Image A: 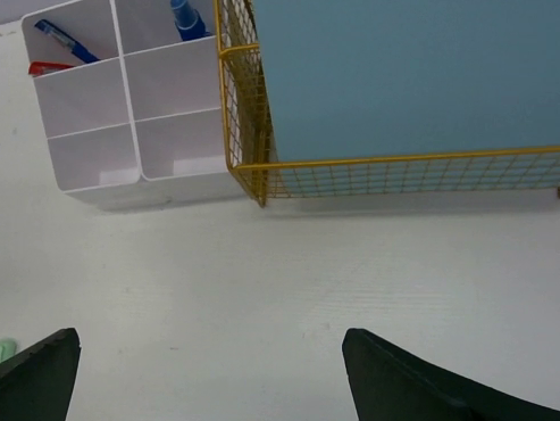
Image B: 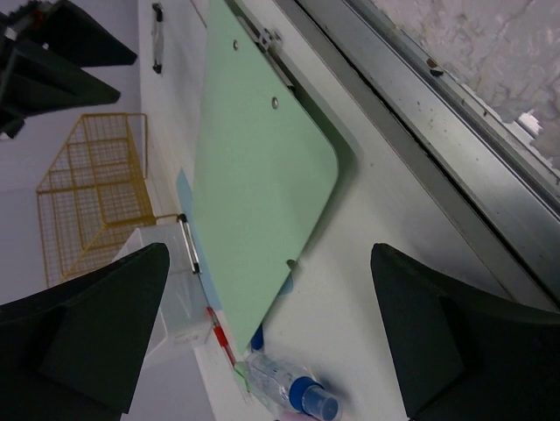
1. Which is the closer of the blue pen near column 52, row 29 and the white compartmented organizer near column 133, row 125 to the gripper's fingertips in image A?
the white compartmented organizer
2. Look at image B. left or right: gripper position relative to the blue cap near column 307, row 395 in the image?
left
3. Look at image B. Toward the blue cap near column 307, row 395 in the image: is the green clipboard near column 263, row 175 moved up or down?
down
